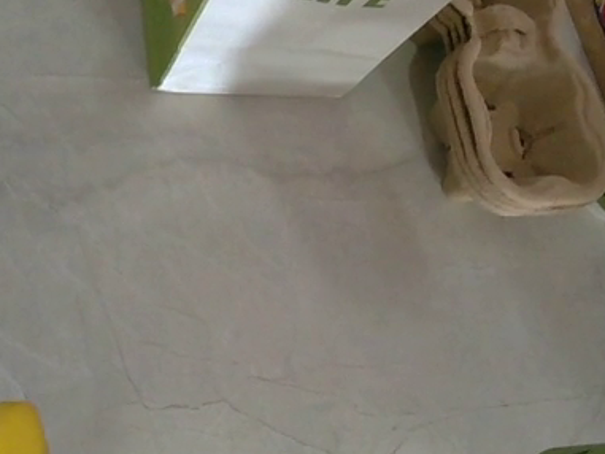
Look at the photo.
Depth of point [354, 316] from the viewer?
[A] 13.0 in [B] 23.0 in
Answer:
[A] 13.0 in
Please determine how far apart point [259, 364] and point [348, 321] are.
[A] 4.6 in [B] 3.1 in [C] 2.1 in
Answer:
[C] 2.1 in
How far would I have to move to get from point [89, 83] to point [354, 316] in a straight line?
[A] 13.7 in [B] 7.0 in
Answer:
[B] 7.0 in
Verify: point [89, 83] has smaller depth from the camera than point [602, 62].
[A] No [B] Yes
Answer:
[B] Yes
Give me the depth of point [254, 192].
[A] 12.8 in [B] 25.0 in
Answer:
[A] 12.8 in
